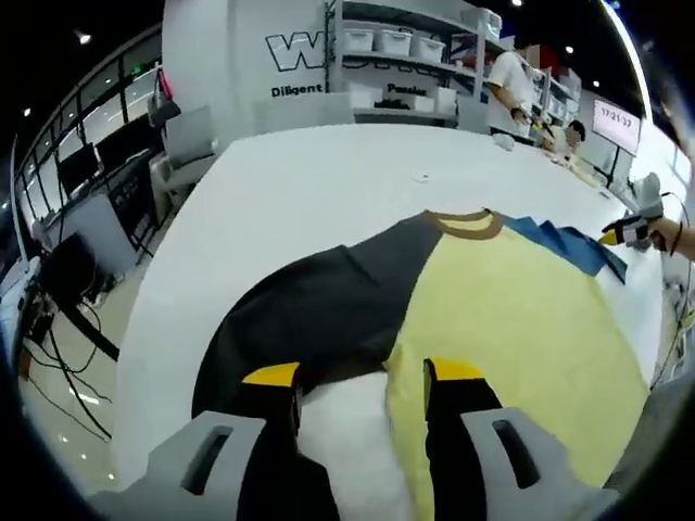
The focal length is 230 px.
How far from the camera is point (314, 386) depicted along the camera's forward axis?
150mm

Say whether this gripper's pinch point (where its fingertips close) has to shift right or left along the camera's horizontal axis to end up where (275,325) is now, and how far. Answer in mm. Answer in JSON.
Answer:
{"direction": "left", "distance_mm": 59}

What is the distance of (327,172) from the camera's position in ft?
1.403

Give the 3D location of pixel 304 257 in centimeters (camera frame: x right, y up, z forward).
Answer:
(-4.9, 0.3, 23.2)

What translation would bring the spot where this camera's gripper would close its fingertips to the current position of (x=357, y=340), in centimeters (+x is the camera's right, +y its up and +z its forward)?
(0.6, -1.0, 4.3)

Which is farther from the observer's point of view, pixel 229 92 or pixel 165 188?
pixel 229 92

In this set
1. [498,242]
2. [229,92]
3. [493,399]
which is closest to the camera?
[493,399]

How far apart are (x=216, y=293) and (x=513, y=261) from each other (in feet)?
1.146

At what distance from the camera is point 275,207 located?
1.080ft

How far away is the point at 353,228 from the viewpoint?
0.290 metres

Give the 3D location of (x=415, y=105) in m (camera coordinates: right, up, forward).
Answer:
(0.638, 1.575, 1.907)

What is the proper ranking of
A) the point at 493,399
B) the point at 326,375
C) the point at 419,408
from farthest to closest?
1. the point at 326,375
2. the point at 419,408
3. the point at 493,399

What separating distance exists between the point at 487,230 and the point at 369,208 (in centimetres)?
17.3

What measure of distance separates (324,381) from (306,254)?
0.142m

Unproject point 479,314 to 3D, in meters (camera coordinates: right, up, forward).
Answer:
(0.119, -0.051, 0.189)

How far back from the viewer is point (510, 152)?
758 millimetres

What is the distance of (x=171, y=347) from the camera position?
15.7 centimetres

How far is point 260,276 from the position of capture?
0.228m

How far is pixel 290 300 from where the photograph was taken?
7.61 inches

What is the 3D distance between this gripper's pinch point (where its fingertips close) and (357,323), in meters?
0.057

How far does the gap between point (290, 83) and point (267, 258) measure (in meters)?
2.500

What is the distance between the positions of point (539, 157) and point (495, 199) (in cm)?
95.1

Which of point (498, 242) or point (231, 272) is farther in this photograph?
point (498, 242)

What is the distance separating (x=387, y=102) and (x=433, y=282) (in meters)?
2.239

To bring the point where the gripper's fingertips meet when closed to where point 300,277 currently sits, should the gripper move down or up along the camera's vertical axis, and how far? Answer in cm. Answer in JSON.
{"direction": "up", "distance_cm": 3.4}

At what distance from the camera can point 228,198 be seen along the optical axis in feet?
1.189

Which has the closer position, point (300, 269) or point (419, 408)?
point (419, 408)
